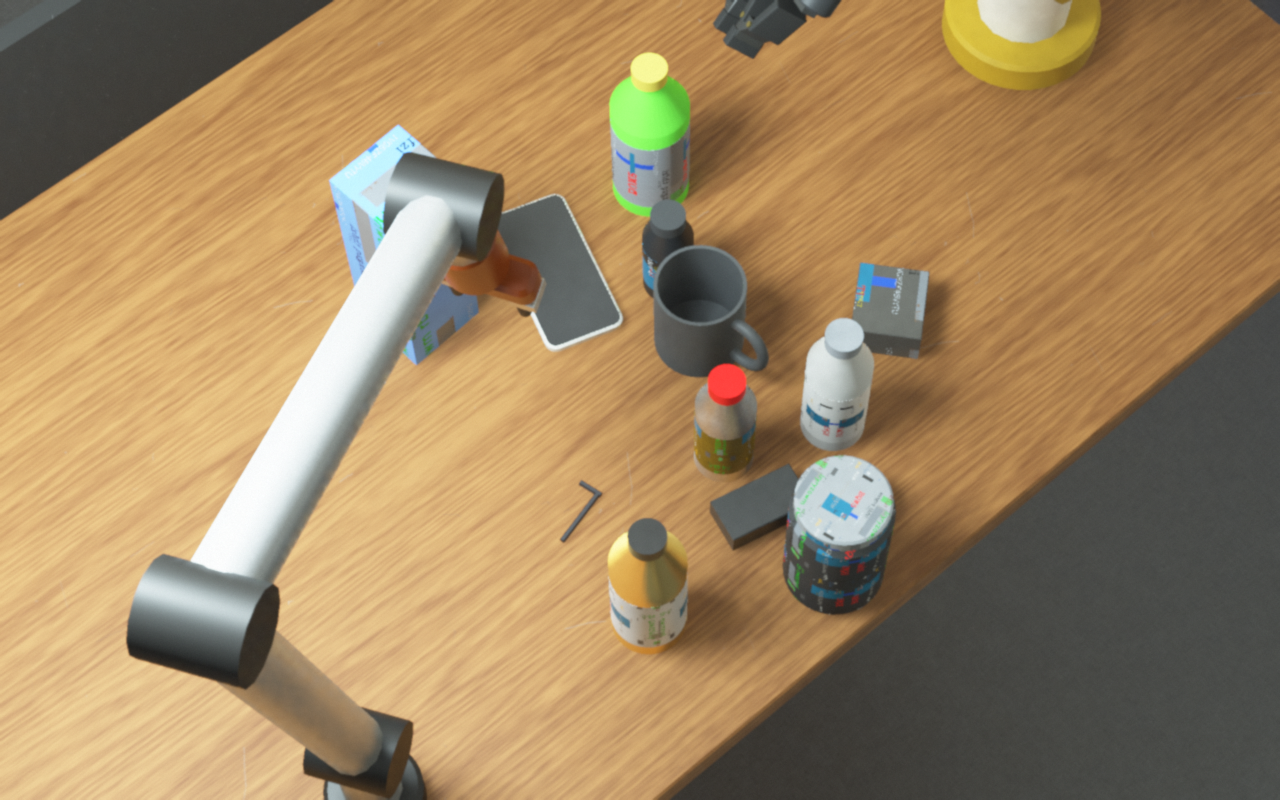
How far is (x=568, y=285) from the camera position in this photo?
78.16 inches

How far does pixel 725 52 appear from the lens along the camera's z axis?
2109 mm

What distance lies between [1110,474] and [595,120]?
3.613 feet

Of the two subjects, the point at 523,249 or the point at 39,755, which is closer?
the point at 39,755

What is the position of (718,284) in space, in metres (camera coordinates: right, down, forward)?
(0.067, -0.098, 1.951)

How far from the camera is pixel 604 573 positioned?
1868 mm

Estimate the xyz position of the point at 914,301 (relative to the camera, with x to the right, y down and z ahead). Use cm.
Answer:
(23.2, -8.3, 194.3)

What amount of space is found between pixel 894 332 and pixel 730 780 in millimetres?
949

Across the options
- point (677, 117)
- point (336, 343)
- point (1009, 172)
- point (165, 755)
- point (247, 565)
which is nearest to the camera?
point (247, 565)

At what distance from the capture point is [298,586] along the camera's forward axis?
1865 millimetres

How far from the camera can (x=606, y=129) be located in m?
2.071

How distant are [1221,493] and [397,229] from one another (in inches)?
67.36

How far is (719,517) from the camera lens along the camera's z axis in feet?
6.124

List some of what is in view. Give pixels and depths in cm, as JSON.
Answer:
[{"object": "phone", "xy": [565, 271], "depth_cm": 199.2}, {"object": "bottle", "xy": [725, 425], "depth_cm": 182.0}]

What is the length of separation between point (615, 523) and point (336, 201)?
0.346 metres

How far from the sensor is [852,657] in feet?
9.170

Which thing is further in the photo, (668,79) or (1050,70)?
(1050,70)

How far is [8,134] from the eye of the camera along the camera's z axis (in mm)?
1957
